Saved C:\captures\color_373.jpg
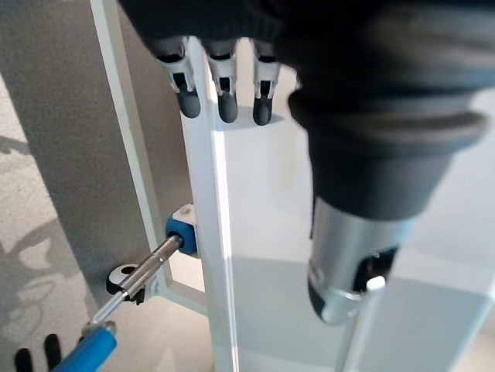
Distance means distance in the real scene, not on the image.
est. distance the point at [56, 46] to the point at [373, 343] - 63.8 centimetres.
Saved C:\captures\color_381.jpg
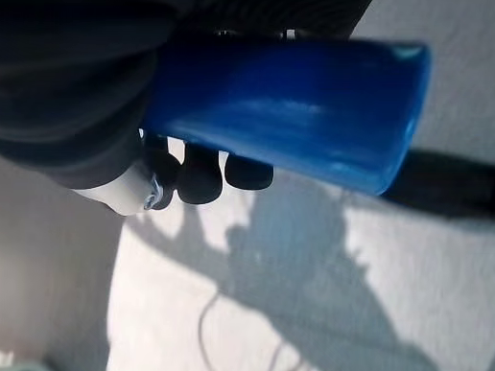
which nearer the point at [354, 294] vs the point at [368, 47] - The point at [368, 47].
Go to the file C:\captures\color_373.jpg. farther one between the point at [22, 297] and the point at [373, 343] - The point at [22, 297].
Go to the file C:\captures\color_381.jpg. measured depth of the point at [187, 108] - 9.0 centimetres.
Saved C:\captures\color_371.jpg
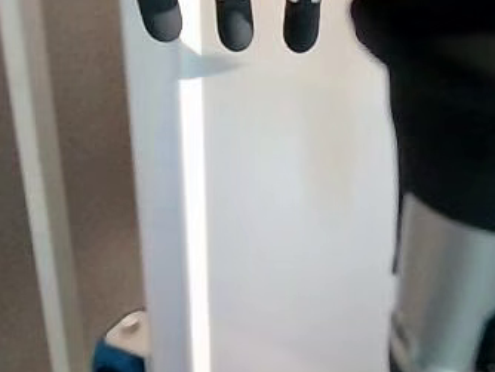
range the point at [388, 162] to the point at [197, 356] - 15.1 centimetres.
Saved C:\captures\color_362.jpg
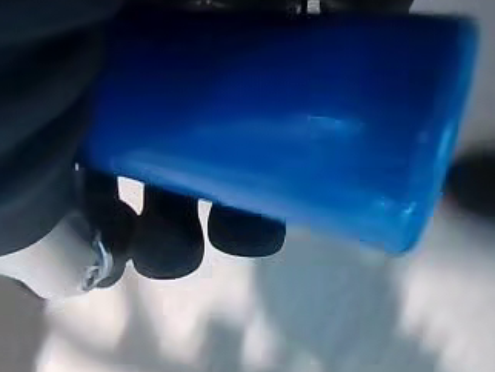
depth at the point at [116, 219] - 11.8 centimetres.
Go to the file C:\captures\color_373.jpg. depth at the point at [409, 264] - 19.5 centimetres.
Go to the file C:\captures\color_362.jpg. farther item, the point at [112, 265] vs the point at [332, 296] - The point at [332, 296].
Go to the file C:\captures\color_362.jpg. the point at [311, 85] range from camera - 8.2 centimetres.
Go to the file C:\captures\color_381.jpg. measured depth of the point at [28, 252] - 35.8 centimetres.
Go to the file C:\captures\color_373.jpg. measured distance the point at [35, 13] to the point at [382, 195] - 57.9 centimetres.
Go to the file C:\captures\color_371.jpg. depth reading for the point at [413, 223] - 7.2 centimetres.
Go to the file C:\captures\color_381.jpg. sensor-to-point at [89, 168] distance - 7.2 centimetres.
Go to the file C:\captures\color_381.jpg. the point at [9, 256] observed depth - 36.2 centimetres.
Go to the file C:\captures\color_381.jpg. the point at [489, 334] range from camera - 35.3 centimetres.
